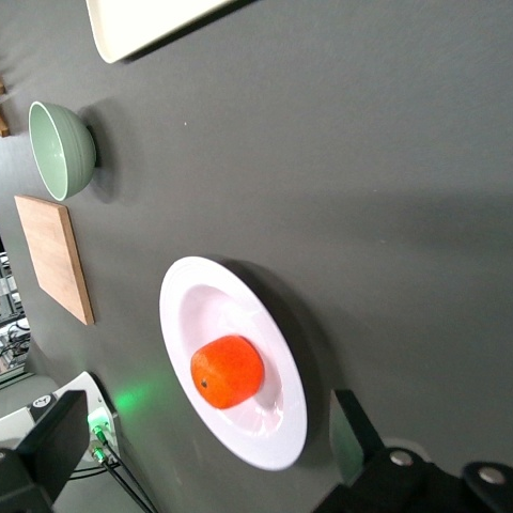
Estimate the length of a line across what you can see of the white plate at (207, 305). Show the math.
Real span ~ 21.3 cm
Opposite edges: (181, 259), (285, 467)
Span in pixels = sqrt((285 - 181)**2 + (467 - 259)**2) = 233 px
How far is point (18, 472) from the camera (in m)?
0.10
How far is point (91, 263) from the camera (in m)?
0.72
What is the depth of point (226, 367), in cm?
37.9
